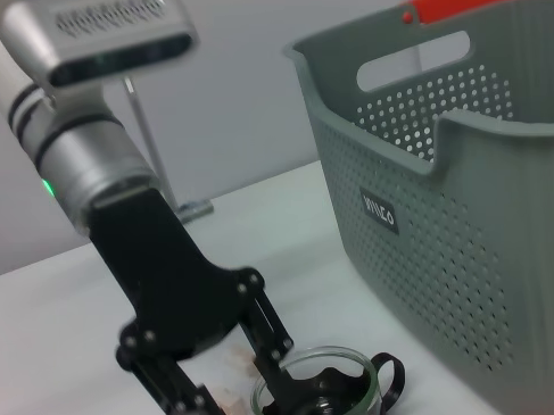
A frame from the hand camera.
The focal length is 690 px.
How far into the scene is point (73, 204), counting from the camera? Measure in centimeters.
39.2 centimetres.
What depth would a depth sensor at the camera report for point (98, 300)? Measure in centimeters.
70.0 centimetres.
Would you say point (155, 314) lies more than 20 centimetres from where the camera is?
Yes.
dist point (113, 243) to point (98, 300)? Measure in centimeters.
33.9 centimetres.
Depth reading at point (41, 370)? Measure in centimeters.
60.8 centimetres.
Give me the depth of point (113, 243). Measure in centimeters.
38.2 centimetres.
How far away does point (281, 200) sit from the point where this was shot? Measure in centimeters.
81.5 centimetres.
